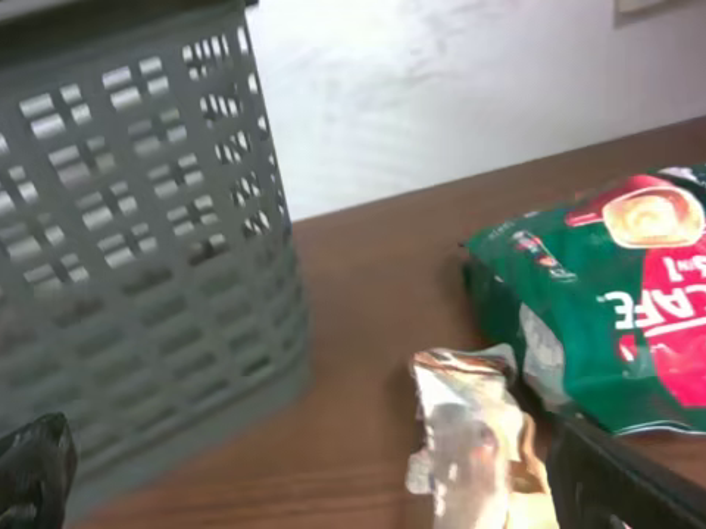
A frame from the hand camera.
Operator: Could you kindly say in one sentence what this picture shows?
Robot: The picture shows a grey perforated basket, a green and red coffee package and a shiny foil wrapper on a brown wooden surface.
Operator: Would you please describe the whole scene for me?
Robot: A grey plastic basket with rectangular holes stands on the left of a brown wooden surface, in front of a pale wall. To the right are a green and red package with coffee branding and a shiny, crumpled foil wrapper. Dark parts that look like gripper fingers show at the lower edges of the picture.
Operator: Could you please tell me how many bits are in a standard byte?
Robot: Eight bits.
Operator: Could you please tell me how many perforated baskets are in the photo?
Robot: Just one.
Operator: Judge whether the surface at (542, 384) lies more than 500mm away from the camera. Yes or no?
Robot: No.
